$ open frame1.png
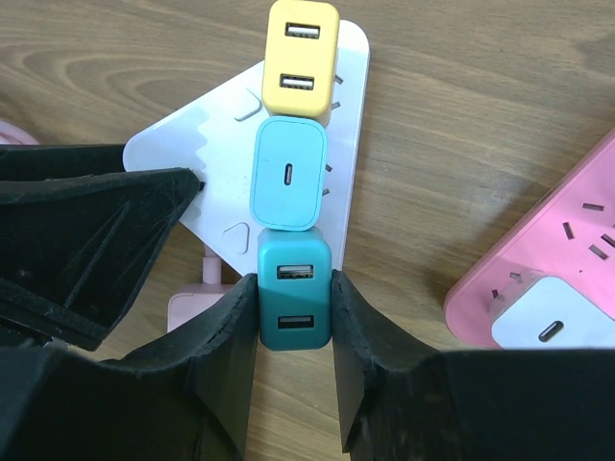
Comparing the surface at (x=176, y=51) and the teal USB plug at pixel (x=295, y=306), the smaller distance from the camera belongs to the teal USB plug at pixel (x=295, y=306).
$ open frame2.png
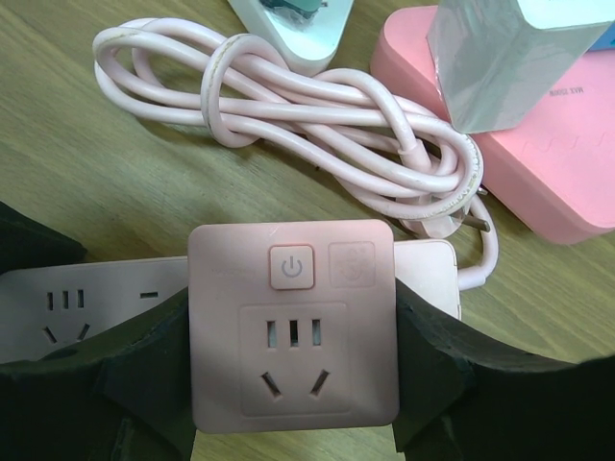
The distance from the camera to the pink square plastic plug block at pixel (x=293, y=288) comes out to 4.0 inches.
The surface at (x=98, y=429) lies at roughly 2.6 inches from the camera.
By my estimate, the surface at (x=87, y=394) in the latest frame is 2.5 inches from the camera.
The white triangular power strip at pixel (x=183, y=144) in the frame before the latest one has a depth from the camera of 7.3 inches.
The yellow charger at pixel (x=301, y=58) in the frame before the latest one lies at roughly 5.2 inches from the camera.
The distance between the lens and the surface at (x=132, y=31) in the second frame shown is 6.1 inches.
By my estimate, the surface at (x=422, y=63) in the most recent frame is 7.0 inches from the camera.
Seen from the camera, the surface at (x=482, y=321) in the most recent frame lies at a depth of 7.1 inches.
